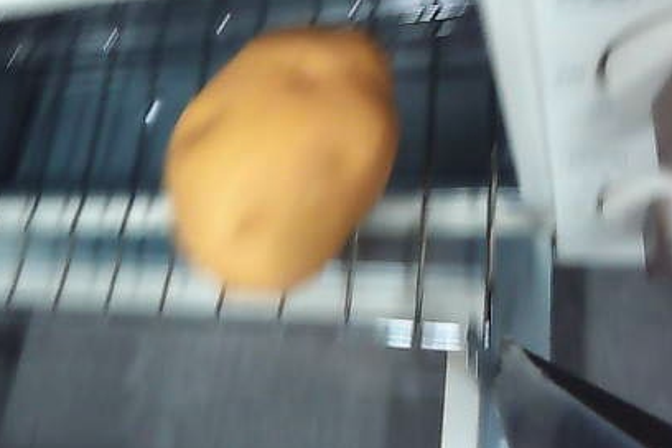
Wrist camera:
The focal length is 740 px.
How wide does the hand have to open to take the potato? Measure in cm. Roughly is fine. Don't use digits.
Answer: Eight centimetres
